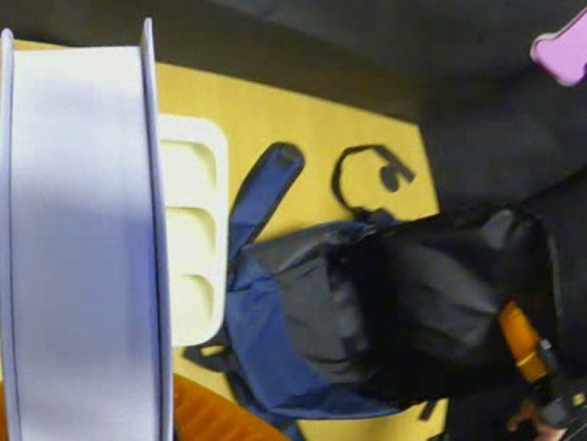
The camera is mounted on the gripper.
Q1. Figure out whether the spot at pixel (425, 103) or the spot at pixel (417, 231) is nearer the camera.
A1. the spot at pixel (417, 231)

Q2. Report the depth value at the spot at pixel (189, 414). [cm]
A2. 11.5 centimetres

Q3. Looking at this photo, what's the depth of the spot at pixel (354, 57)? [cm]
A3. 65.9 centimetres

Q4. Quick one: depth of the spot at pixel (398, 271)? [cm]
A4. 57.0 centimetres

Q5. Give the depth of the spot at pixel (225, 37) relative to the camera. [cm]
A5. 56.9 centimetres

